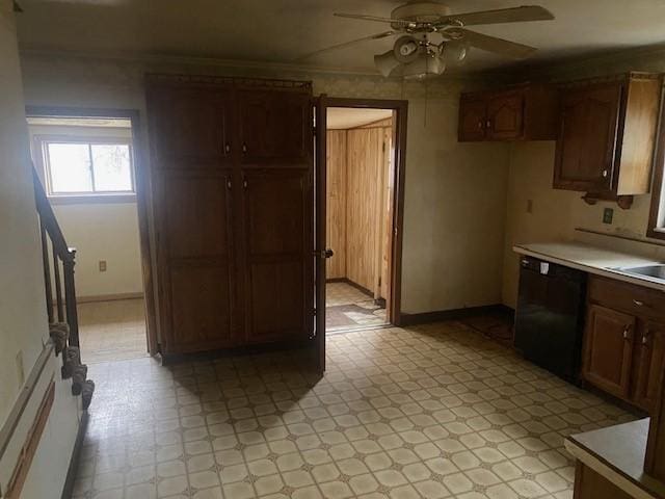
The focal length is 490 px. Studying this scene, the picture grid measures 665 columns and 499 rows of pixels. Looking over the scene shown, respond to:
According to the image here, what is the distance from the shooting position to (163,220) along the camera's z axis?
367 cm

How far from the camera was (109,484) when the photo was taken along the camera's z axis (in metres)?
2.50

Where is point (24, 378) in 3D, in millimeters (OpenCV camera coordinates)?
(-1102, 463, 1765)

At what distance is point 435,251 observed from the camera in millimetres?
4812

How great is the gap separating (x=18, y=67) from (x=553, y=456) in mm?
3242

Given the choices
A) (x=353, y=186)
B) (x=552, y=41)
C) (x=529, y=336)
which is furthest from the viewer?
(x=353, y=186)

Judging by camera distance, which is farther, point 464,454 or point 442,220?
point 442,220

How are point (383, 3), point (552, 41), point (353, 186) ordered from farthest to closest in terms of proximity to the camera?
point (353, 186) → point (552, 41) → point (383, 3)

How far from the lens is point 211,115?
3648 millimetres

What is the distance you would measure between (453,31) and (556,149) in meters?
2.00

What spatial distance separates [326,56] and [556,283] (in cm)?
238

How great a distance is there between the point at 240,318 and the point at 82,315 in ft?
7.49

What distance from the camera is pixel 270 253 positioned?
3.97 meters

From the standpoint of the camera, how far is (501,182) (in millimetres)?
4891

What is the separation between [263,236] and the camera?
393 centimetres

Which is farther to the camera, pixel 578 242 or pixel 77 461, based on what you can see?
pixel 578 242

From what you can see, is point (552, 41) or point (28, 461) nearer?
point (28, 461)

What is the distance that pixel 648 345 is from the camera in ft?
9.73

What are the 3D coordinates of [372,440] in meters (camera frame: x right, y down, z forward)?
(0.23, 1.12, 2.90)

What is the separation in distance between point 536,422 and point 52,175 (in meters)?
5.50

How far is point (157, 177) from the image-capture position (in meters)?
3.61

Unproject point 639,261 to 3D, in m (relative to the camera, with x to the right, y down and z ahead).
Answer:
(2.11, 0.08, 3.39)

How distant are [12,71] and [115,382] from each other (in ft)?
7.87
